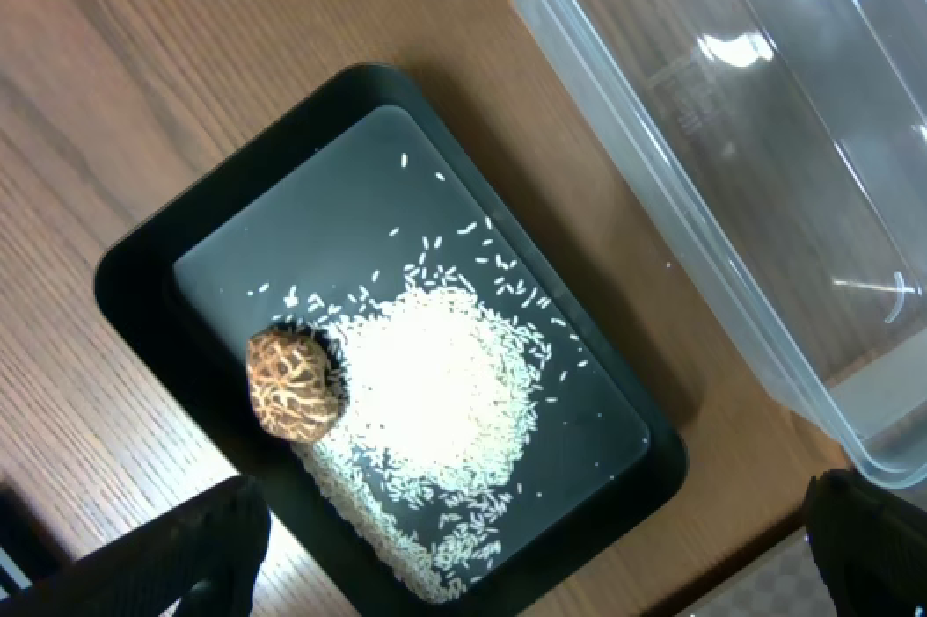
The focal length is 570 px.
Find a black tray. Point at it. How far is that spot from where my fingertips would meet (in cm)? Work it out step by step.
Where the fingertips would meet: at (533, 503), depth ≈ 9.5 cm
Black tray: at (185, 273), depth ≈ 31.2 cm
Forward = object depth - fingertip depth = 31.2 - 9.5 = 21.7 cm
Right of the fingertips ≈ -19.4 cm
Down from the fingertips ≈ -4.9 cm
Straight-line distance = sqrt(forward^2 + right^2 + down^2) = sqrt(21.7^2 + (-19.4)^2 + (-4.9)^2) = 29.5 cm
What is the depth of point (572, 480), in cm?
33.5
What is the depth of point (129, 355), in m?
0.313
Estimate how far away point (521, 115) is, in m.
0.320
